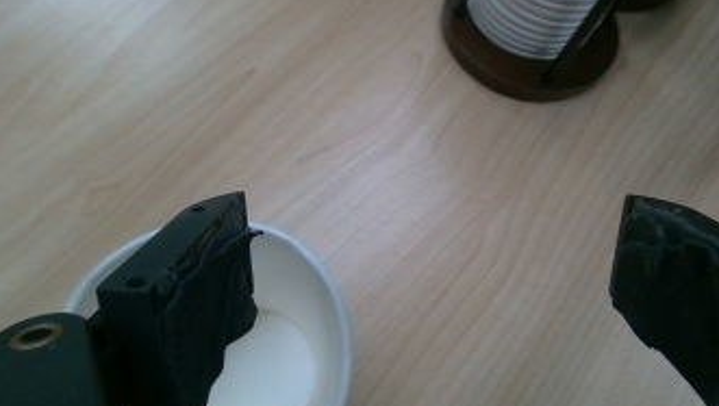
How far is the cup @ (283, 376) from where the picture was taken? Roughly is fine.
That's 20 cm.
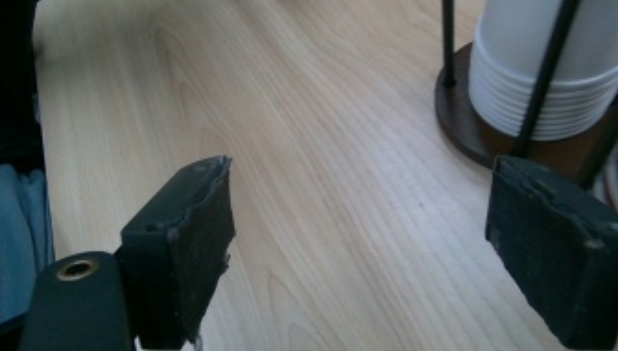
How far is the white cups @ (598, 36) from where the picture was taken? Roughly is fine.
That's 16 cm.
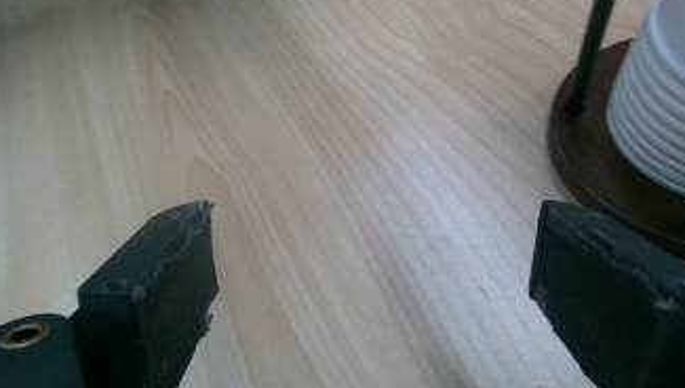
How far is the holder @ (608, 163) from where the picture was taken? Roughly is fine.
That's 18 cm.
